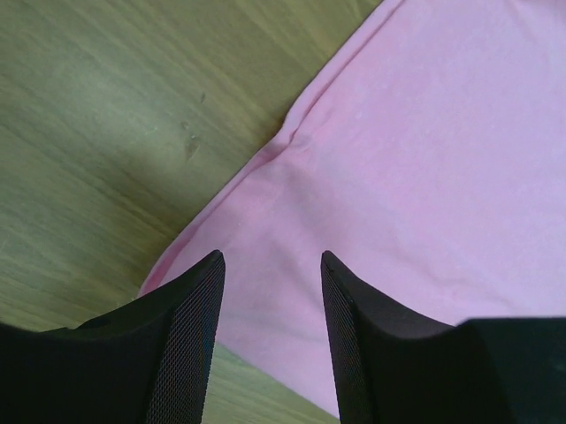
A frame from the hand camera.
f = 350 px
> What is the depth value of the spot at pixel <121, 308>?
8.7 centimetres
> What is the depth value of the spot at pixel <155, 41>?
16.0 centimetres
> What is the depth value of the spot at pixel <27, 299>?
15.3 centimetres
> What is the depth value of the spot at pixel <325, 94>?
19.9 centimetres
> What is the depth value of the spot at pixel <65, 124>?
15.0 centimetres
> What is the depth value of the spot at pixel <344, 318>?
9.2 centimetres
